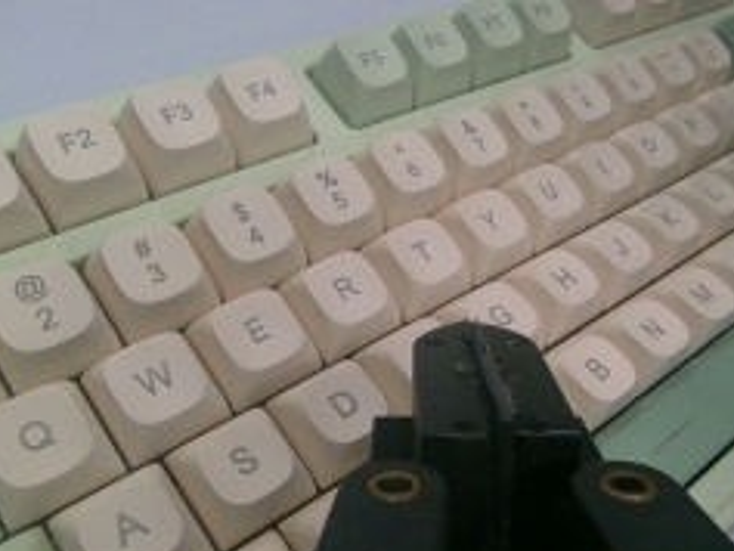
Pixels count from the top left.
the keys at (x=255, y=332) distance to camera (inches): 5
